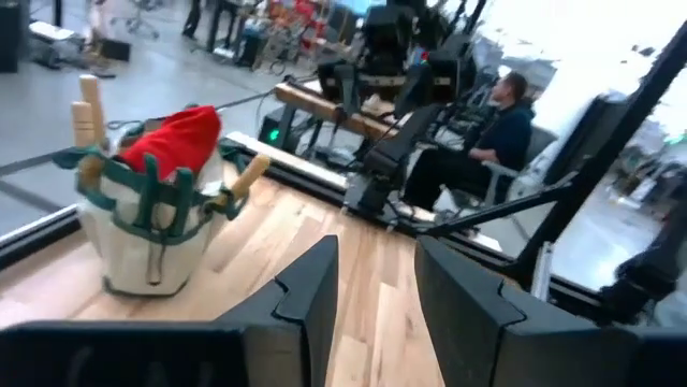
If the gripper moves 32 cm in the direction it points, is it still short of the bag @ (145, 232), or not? No
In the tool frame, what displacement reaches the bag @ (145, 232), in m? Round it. Left by 0.21 m, down by 0.09 m and forward by 0.21 m
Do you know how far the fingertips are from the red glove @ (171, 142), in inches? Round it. 14 in
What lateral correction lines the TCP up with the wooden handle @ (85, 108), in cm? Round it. Left by 28 cm
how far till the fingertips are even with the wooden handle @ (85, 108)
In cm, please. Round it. 27 cm
